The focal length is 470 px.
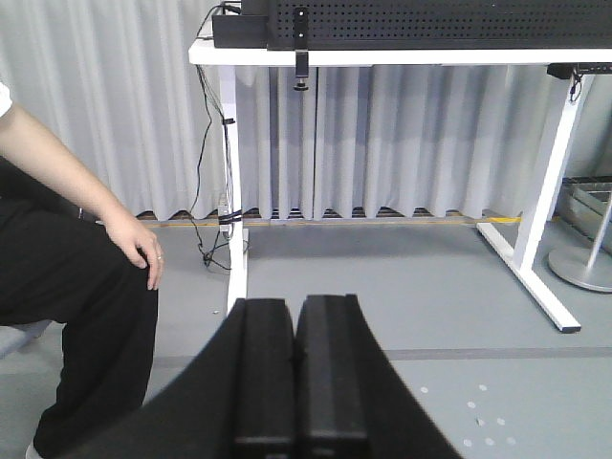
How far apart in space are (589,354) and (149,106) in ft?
5.510

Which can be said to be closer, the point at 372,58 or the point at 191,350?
the point at 372,58

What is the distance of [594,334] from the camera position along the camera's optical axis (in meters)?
1.449

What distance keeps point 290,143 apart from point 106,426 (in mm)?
1280

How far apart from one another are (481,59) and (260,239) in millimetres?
1130

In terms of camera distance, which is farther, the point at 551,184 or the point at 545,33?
the point at 551,184

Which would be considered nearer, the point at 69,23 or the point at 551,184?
the point at 551,184

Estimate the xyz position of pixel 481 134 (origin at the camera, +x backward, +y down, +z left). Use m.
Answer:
(-1.922, -0.302, -0.756)

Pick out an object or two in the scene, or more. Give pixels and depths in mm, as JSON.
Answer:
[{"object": "seated person", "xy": [67, 249], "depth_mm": 797}]

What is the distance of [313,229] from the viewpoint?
6.633 ft

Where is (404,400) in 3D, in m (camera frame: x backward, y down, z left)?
(-0.081, 0.033, -0.019)

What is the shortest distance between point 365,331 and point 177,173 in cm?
194.8

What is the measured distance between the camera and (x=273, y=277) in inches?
67.38

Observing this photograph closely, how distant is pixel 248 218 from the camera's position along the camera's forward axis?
205.4 centimetres

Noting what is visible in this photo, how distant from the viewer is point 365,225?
2066 mm

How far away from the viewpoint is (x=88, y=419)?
3.027ft

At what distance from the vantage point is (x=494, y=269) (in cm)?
177.4

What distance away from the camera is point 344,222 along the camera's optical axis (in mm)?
2064
